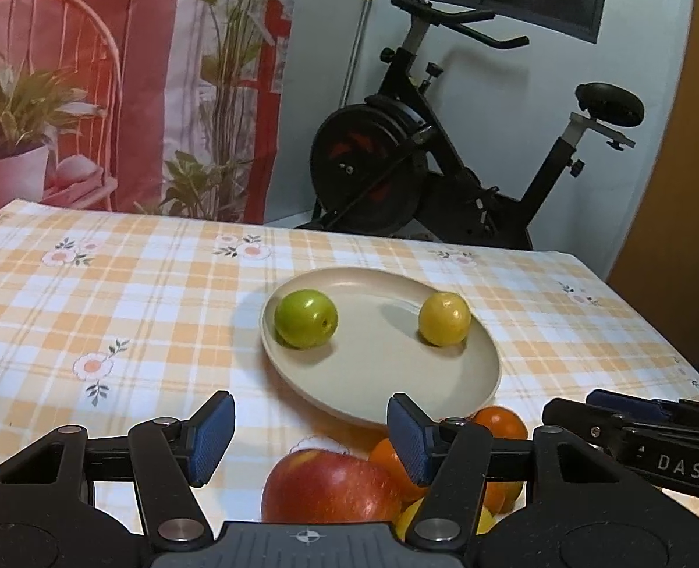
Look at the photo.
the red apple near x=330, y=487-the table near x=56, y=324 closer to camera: red apple
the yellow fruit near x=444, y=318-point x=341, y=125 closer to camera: yellow fruit near x=444, y=318
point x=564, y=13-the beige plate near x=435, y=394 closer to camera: beige plate near x=435, y=394
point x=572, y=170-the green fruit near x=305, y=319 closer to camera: green fruit near x=305, y=319
